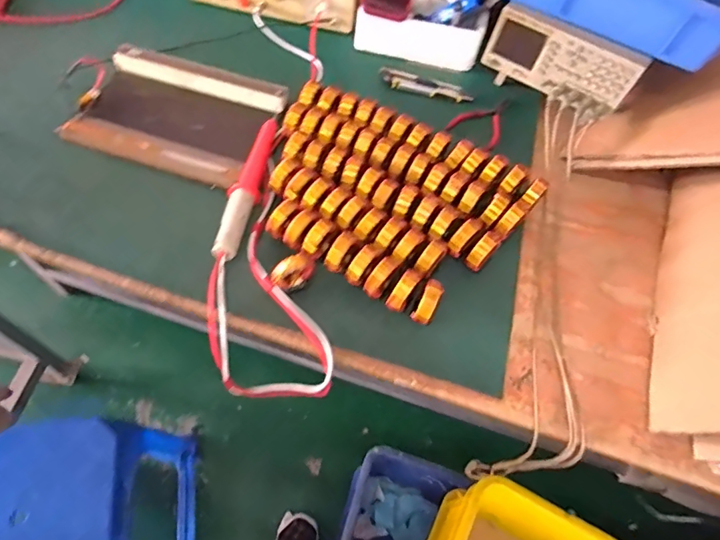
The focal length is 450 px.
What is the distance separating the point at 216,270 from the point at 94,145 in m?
0.29

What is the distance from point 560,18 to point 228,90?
483mm

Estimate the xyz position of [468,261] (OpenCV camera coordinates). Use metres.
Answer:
(0.137, -0.009, 0.610)

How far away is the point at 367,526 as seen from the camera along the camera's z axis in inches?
40.31

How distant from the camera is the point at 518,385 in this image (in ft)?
1.84

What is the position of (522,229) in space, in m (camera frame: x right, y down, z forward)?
(0.219, -0.054, 0.659)

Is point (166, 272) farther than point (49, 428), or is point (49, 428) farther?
point (49, 428)

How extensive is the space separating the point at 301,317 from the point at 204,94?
40.7 centimetres

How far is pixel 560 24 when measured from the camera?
687mm

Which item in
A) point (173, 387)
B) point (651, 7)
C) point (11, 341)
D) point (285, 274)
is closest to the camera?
point (285, 274)

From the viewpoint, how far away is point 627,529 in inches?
44.77

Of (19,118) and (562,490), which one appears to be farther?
(562,490)

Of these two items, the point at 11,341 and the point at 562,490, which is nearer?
the point at 11,341

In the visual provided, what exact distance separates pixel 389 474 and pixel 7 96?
1052 millimetres

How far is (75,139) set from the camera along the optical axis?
2.132ft

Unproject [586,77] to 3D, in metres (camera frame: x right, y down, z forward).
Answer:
(0.314, -0.270, 0.701)

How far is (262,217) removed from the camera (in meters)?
0.63

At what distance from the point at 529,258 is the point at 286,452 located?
785mm

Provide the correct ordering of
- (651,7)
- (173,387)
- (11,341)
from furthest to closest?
(173,387), (11,341), (651,7)

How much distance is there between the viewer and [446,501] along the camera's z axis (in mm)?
872

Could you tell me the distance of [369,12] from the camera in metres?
0.78

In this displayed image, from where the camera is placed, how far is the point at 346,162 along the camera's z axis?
0.63 meters

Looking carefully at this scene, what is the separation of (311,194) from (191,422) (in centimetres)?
80.6
